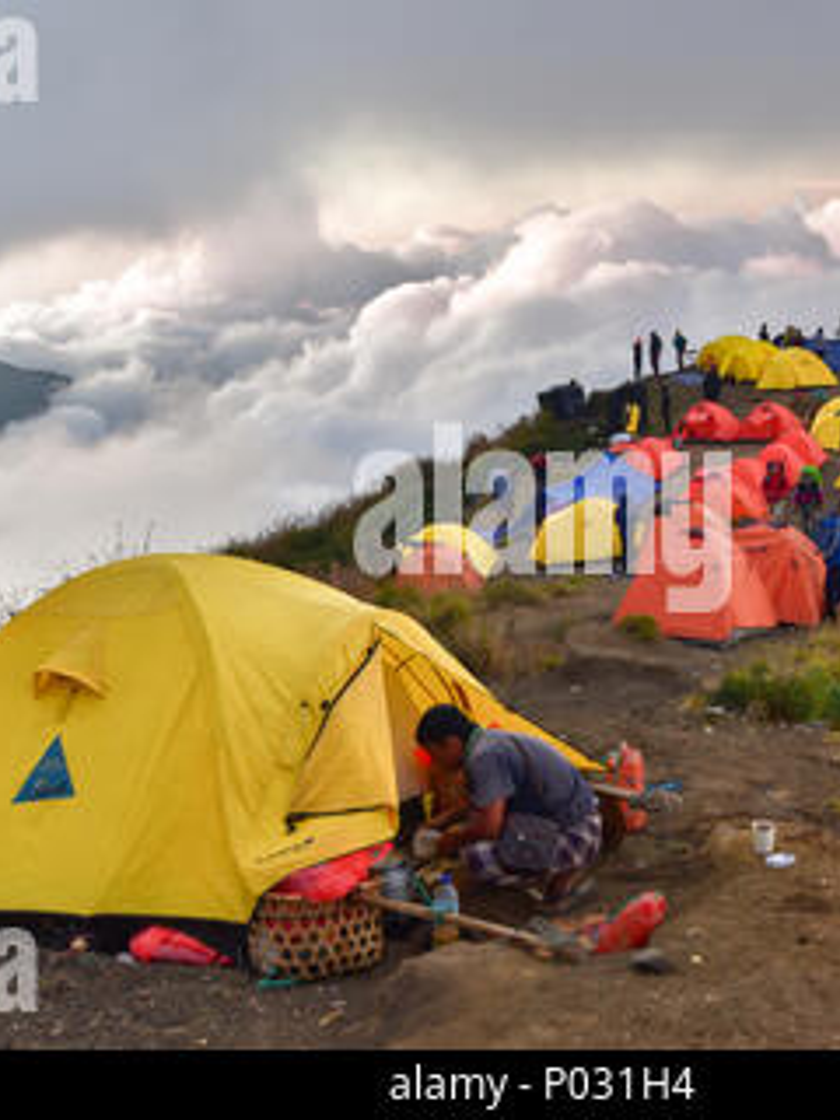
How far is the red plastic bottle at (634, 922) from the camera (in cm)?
578.1
